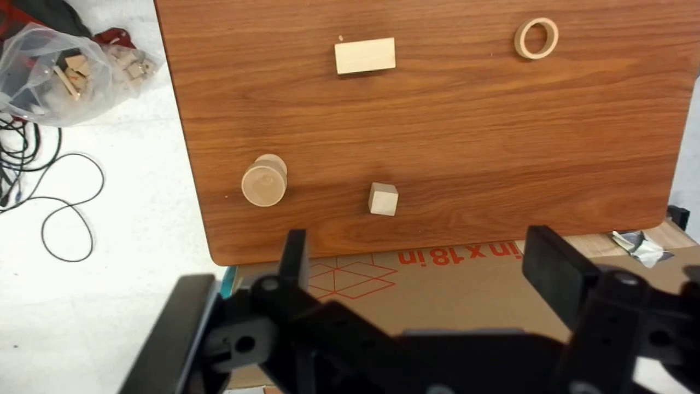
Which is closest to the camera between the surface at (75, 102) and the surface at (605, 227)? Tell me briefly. Closer: the surface at (605, 227)
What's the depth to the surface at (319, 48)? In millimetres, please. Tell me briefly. I'd say 439 mm.
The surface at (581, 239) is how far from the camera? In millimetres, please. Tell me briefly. It's about 527 mm away.
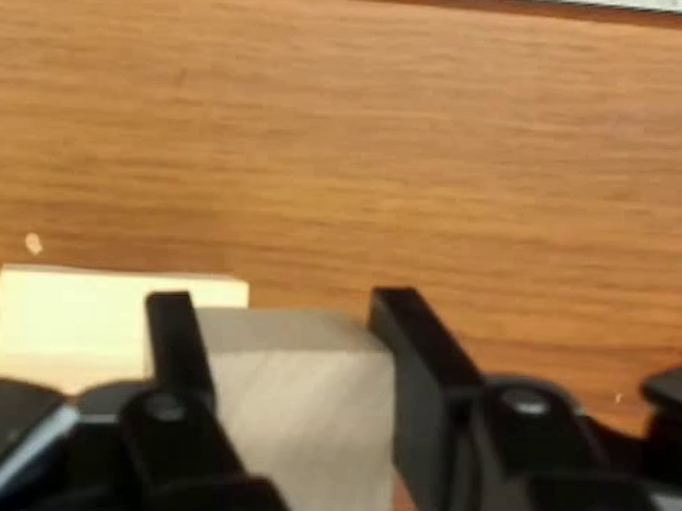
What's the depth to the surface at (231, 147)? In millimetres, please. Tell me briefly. I'd say 286 mm.
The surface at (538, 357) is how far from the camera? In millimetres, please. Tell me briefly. It's about 311 mm away.
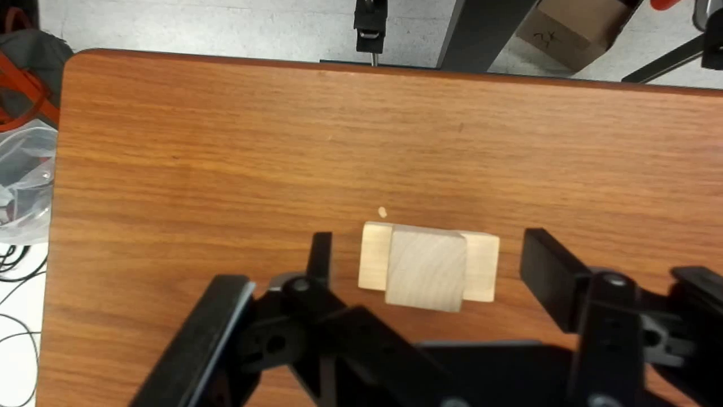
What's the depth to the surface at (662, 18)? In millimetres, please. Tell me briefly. I'd say 863 mm.
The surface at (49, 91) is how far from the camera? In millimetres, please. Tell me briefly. It's about 886 mm away.
